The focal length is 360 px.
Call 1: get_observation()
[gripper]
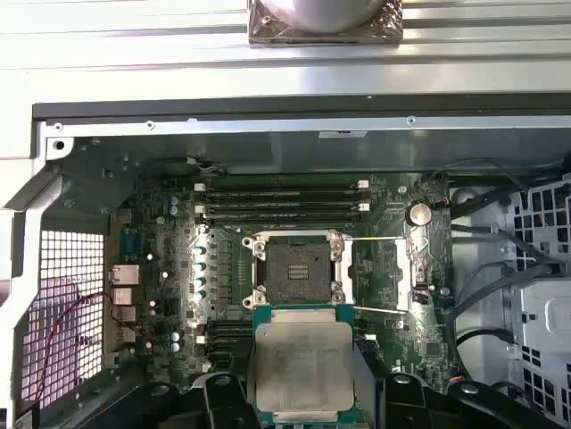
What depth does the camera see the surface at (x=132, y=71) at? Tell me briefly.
About 7.5in from the camera.
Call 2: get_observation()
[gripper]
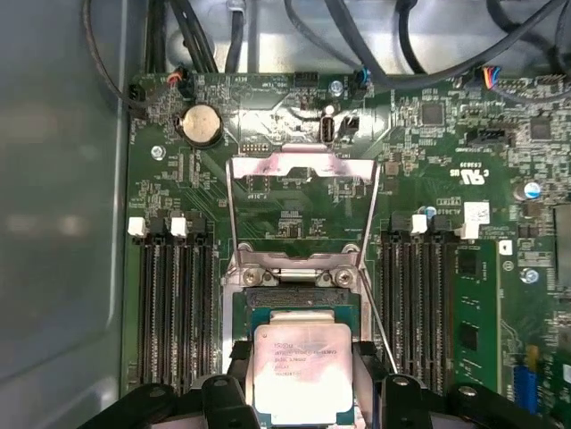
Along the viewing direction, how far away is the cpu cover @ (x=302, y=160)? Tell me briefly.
The depth is 5.4in.
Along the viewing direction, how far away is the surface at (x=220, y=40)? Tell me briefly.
I'd estimate 8.2in.
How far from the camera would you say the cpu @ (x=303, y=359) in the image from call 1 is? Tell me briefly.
Maybe 6.2in.
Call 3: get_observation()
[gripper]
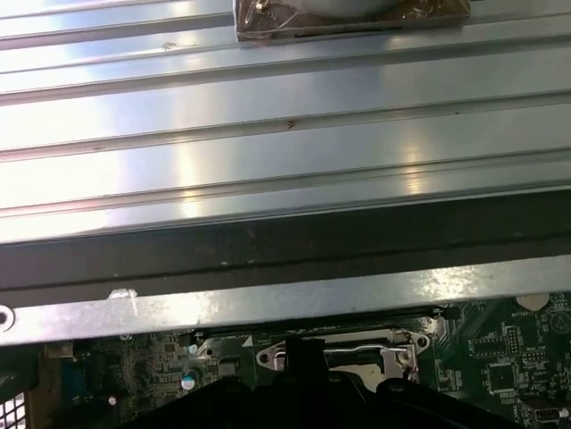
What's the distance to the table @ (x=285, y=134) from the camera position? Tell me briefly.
Depth: 9.6in.
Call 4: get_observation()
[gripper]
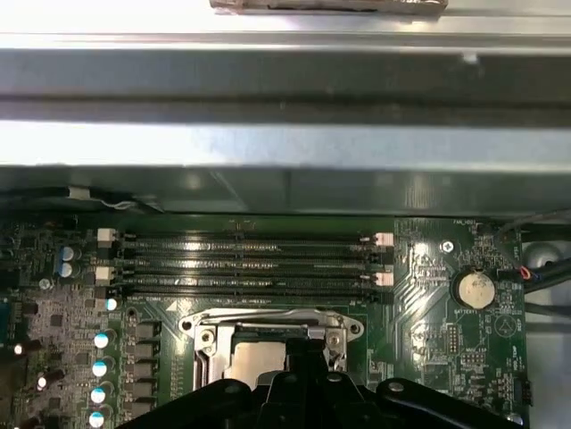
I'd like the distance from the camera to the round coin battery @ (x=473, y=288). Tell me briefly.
The round coin battery @ (x=473, y=288) sits about 7.6in away.
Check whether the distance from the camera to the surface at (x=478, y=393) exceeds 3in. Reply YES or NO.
YES
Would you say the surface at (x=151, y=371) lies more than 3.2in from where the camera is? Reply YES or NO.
YES
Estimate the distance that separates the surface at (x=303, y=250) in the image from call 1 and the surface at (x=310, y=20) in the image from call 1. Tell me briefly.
It's about 7.6in.
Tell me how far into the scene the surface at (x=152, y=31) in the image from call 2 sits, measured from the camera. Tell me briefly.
Roughly 8.2in from the viewpoint.
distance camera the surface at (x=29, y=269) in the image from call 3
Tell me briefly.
The camera is 2.5in from the surface at (x=29, y=269) in the image from call 3.
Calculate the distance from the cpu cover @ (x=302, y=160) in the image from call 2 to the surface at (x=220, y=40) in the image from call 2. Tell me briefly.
Straight line: 4.7in.
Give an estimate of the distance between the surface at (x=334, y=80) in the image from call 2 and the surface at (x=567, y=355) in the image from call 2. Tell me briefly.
6.6in or so.
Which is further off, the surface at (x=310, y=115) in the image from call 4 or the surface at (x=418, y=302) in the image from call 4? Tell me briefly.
The surface at (x=418, y=302) in the image from call 4 is further.
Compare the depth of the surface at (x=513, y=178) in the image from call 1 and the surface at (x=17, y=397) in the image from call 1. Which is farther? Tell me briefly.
The surface at (x=513, y=178) in the image from call 1 is deeper.
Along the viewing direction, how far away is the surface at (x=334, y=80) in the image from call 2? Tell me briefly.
Roughly 7.4in from the viewpoint.
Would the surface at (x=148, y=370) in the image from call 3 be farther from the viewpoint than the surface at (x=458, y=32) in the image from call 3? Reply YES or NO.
NO
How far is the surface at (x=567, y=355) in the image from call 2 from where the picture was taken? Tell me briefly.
Its depth is about 6.0in.
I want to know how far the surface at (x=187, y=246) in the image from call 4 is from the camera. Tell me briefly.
About 7.9in.
